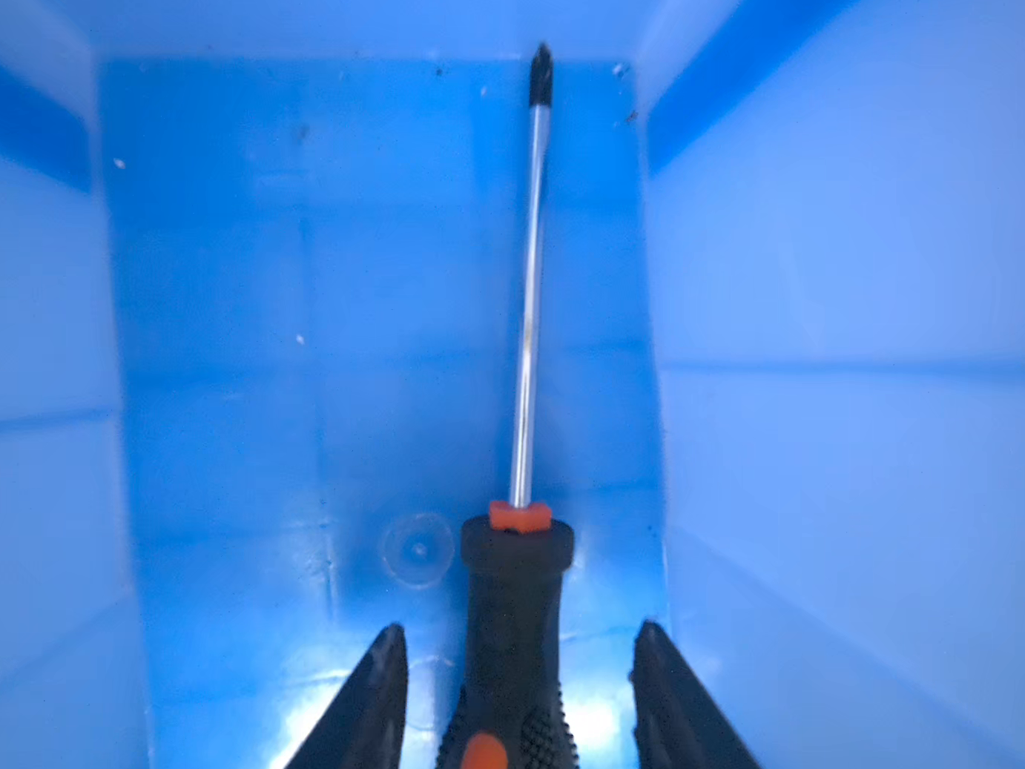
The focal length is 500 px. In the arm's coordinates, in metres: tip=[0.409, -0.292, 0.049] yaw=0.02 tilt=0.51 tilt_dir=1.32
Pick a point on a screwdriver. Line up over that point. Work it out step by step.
Screwdriver: pixel (523, 438)
Where the gripper would land: (515, 642)
Error right in the picture ≈ 0.004 m
Error up in the picture ≈ 0.037 m
Picture right, in the arm's axes = (cos(yaw), sin(yaw)) = (cos(0.02), sin(0.02)) = (1.000, 0.020)
Picture up, in the arm's axes = (-sin(yaw), cos(yaw)) = (-0.020, 1.000)
Move = error right * picture right + error up * picture up = 0.004 * (1.000, 0.020) + 0.037 * (-0.020, 1.000) = (0.003, 0.037) m
Goal = tip + move = (0.409, -0.292) + (0.003, 0.037) = (0.412, -0.255) m
Length of the move = sqrt(0.003^2 + 0.037^2) = 0.037 m
Already lined up (within 0.02 m)? 0.037 >= 0.02, so no
